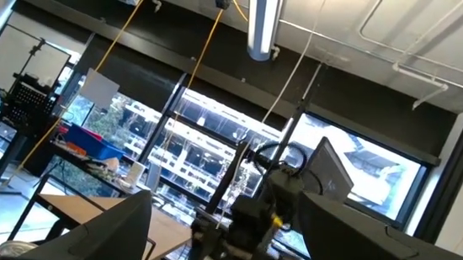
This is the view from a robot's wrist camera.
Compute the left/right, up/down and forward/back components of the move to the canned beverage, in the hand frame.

left: 8.2 inches, down: 5.5 inches, forward: 5.5 inches

